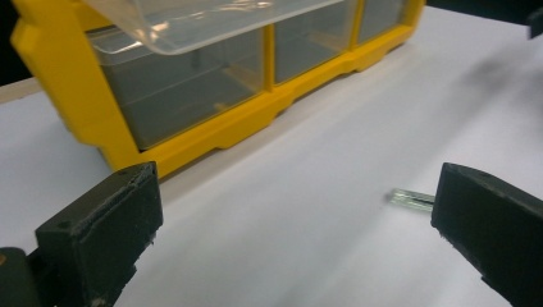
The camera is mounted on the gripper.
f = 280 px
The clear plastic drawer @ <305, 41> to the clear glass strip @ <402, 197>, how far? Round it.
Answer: 0.15 m
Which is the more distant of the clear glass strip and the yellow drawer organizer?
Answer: the clear glass strip
